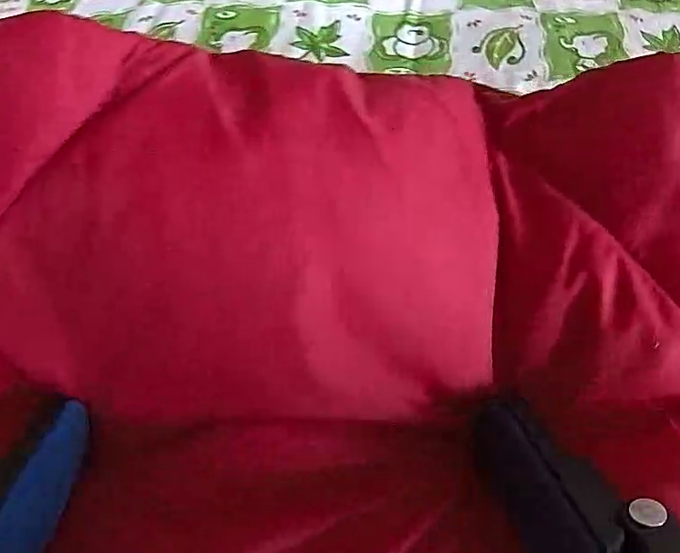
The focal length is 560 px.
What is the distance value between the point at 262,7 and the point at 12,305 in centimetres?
20.1

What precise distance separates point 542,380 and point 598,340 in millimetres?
14

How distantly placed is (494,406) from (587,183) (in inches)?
1.94

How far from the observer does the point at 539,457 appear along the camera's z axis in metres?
0.088

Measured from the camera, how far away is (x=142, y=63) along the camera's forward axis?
0.110 meters

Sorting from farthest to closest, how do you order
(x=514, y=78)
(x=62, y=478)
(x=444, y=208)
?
(x=514, y=78) → (x=444, y=208) → (x=62, y=478)

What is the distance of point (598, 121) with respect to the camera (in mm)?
109

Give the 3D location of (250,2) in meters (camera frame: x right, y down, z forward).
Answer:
(-0.041, -0.132, 0.244)

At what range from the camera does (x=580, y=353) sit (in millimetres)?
103

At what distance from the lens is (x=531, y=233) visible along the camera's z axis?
0.109m

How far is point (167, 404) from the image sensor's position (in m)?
0.103

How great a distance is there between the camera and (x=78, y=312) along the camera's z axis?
98 millimetres

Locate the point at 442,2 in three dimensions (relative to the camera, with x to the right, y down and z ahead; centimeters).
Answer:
(5.0, -12.7, 23.6)

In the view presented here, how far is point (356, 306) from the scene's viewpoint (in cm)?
10.1

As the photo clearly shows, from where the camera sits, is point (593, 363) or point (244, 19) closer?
point (593, 363)

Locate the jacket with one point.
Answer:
(181, 244)

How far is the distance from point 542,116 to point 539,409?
0.062 m

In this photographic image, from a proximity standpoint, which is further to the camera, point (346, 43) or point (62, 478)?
point (346, 43)
